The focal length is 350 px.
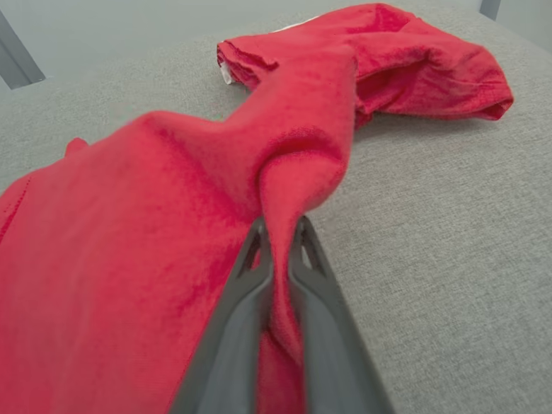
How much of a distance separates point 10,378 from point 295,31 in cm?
27.2

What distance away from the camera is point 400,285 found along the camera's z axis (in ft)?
0.579

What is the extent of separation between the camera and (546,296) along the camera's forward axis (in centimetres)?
16.8

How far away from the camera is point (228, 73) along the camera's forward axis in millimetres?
283

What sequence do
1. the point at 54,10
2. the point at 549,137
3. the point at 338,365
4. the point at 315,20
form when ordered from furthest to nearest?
the point at 54,10 → the point at 315,20 → the point at 549,137 → the point at 338,365

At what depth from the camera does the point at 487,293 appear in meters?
0.170

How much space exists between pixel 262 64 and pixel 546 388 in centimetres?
21.3

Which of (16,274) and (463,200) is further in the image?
(463,200)

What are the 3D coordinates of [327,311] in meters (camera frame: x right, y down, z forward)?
(0.010, 0.021, 0.070)

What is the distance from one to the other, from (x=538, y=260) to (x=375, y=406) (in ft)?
0.557

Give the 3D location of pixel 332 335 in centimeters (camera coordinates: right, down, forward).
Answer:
(1.1, 2.4, 6.6)

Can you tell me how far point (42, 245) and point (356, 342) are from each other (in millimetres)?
148

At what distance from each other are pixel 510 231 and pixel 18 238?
0.252m

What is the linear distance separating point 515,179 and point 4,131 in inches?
15.65

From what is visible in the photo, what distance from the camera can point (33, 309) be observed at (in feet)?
0.463

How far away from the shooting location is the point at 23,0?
1.780 feet

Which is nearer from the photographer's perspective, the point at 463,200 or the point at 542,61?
the point at 463,200

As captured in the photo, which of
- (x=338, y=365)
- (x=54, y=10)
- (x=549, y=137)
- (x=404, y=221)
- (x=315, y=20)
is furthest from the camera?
(x=54, y=10)

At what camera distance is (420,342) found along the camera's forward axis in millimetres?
161

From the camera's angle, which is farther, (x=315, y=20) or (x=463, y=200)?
(x=315, y=20)

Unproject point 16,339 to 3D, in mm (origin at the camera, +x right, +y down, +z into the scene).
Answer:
(-108, 56, 142)

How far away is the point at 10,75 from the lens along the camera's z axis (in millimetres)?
623

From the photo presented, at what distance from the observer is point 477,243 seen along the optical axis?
18.6 cm
